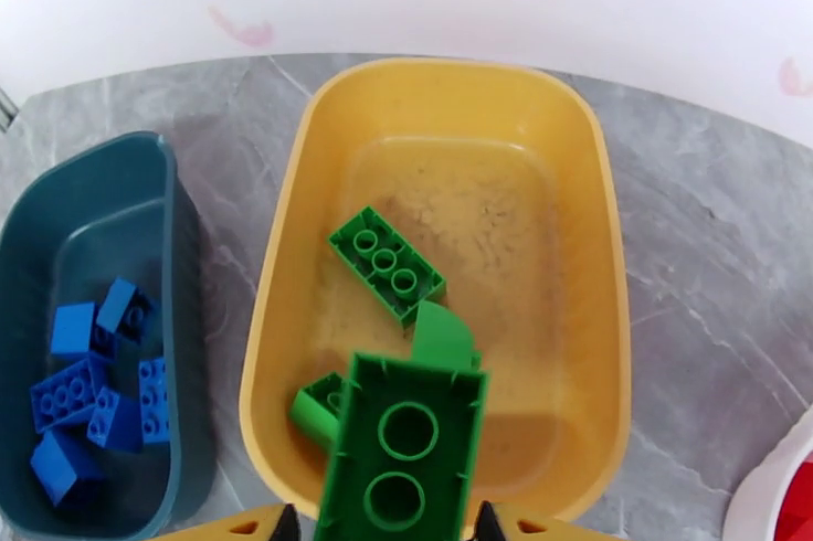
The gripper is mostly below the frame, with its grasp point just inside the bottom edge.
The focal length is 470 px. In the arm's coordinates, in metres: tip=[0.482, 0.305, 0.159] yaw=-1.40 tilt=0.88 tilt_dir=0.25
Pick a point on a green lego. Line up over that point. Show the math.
Green lego: at (369, 244)
Going straight down, the gripper lands at: (415, 498)
Error right in the picture ≈ -0.021 m
Error up in the picture ≈ 0.137 m
Picture right, in the arm's axes = (cos(yaw), sin(yaw)) = (cos(-1.40), sin(-1.40)) = (0.170, -0.985)
Picture up, in the arm's axes = (-sin(yaw), cos(yaw)) = (0.985, 0.170)
Move = error right * picture right + error up * picture up = -0.021 * (0.170, -0.985) + 0.137 * (0.985, 0.170) = (0.131, 0.044) m
Target = tip + move = (0.482, 0.305) + (0.131, 0.044) = (0.613, 0.349) m
Length of the move = sqrt(0.131^2 + 0.044^2) = 0.138 m
Already lined up (within 0.02 m)? 0.138 >= 0.02, so no
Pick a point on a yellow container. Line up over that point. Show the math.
Yellow container: at (479, 158)
Going straight down, the gripper lands at: (415, 498)
Error right in the picture ≈ 0.049 m
Error up in the picture ≈ 0.203 m
Picture right, in the arm's axes = (cos(yaw), sin(yaw)) = (cos(-1.40), sin(-1.40)) = (0.170, -0.985)
Picture up, in the arm's axes = (-sin(yaw), cos(yaw)) = (0.985, 0.170)
Move = error right * picture right + error up * picture up = 0.049 * (0.170, -0.985) + 0.203 * (0.985, 0.170) = (0.208, -0.014) m
Target = tip + move = (0.482, 0.305) + (0.208, -0.014) = (0.690, 0.291) m
Length of the move = sqrt(0.208^2 + (-0.014)^2) = 0.208 m
Already lined up (within 0.02 m)? 0.208 >= 0.02, so no
